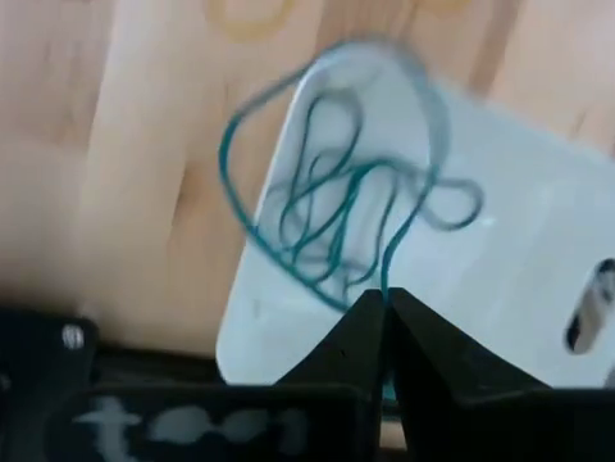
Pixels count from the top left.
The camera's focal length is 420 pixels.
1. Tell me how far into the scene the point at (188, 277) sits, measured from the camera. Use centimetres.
Somewhere near 23.5 cm.
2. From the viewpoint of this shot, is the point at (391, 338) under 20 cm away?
Yes
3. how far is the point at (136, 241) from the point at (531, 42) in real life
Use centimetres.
Best guess: 24.7 cm.
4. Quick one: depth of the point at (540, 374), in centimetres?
About 22.4 cm.
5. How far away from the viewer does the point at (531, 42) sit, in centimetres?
Around 22.9 cm.
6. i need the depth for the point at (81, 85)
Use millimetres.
201 mm.
